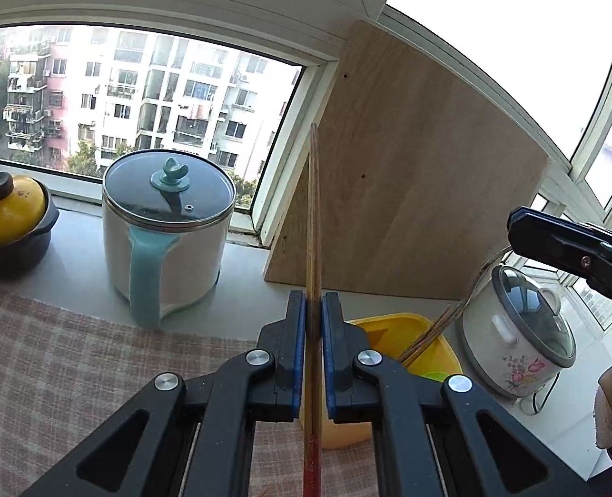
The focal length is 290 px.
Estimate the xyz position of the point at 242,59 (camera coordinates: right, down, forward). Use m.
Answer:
(-0.098, -0.283, 0.370)

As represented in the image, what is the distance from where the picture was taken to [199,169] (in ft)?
1.189

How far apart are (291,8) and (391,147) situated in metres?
0.241

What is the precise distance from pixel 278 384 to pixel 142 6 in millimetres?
421

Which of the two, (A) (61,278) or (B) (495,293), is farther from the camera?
(B) (495,293)

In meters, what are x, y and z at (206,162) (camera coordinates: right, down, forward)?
(-0.141, -0.119, 0.383)

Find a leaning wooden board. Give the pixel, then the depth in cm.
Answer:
(406, 192), 44.3 cm

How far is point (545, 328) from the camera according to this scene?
40.0 centimetres

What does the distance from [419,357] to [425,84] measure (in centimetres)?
36.5

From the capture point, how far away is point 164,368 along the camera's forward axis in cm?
29.5

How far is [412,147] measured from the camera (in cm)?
40.0

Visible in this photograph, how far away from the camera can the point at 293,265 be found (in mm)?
469

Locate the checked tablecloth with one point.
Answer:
[24,354]

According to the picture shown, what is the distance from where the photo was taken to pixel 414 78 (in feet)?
1.117

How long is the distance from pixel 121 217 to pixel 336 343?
0.859 feet

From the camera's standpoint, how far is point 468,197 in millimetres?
479

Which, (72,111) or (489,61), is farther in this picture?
(489,61)

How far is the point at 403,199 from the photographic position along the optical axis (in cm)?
44.7

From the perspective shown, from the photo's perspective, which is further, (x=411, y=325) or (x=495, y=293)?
(x=495, y=293)
